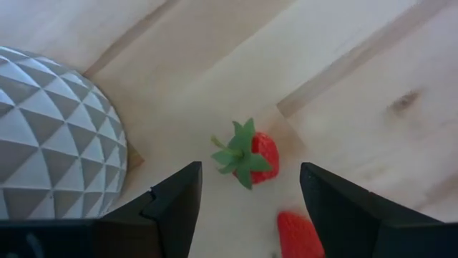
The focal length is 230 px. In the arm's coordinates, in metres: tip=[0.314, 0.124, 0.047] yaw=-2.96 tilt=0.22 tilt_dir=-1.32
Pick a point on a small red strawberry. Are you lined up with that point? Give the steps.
Small red strawberry: pixel (250, 159)
Where the gripper would land: (248, 154)
Error right in the image ≈ 0.002 m
Error up in the image ≈ -0.003 m
Image right, in the arm's axes = (cos(yaw), sin(yaw)) = (cos(-2.96), sin(-2.96)) = (-0.984, -0.181)
Image up, in the arm's axes = (-sin(yaw), cos(yaw)) = (0.181, -0.984)
Move = error right × image right + error up × image up = 0.002 × (-0.984, -0.181) + (-0.003) × (0.181, -0.984) = (-0.003, 0.003) m
Target = tip + move = (0.314, 0.124) + (-0.003, 0.003) = (0.311, 0.127) m
Length of the move = √((-0.003)² + 0.003²) = 0.004 m
Lined up (within 0.02 m)? 0.004 < 0.02, so yes
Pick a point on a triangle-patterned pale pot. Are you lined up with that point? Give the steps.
Triangle-patterned pale pot: pixel (54, 136)
Where the gripper would land: (248, 154)
Error right in the image ≈ -0.094 m
Error up in the image ≈ 0.016 m
Image right, in the arm's axes = (cos(yaw), sin(yaw)) = (cos(-2.96), sin(-2.96)) = (-0.984, -0.181)
Image up, in the arm's axes = (-sin(yaw), cos(yaw)) = (0.181, -0.984)
Move = error right × image right + error up × image up = -0.094 × (-0.984, -0.181) + 0.016 × (0.181, -0.984) = (0.095, 0.001) m
Target = tip + move = (0.314, 0.124) + (0.095, 0.001) = (0.409, 0.125) m
Length of the move = √(0.095² + 0.001²) = 0.095 m
Lined up (within 0.02 m)? 0.095 ≥ 0.02, so no
